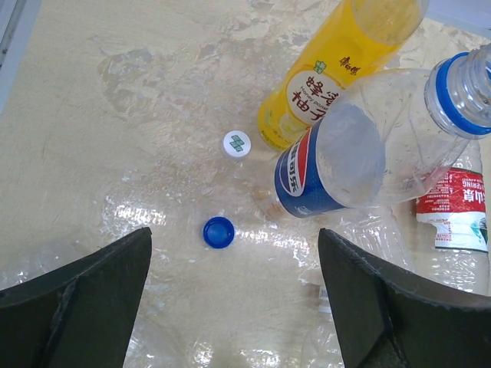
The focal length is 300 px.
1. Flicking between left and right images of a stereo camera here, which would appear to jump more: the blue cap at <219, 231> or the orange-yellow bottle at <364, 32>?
the orange-yellow bottle
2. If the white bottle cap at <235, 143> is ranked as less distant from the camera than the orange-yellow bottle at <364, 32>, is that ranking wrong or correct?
wrong
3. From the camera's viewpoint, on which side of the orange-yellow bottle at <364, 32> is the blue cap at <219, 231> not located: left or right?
right
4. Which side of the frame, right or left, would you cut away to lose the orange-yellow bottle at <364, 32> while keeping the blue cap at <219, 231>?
right
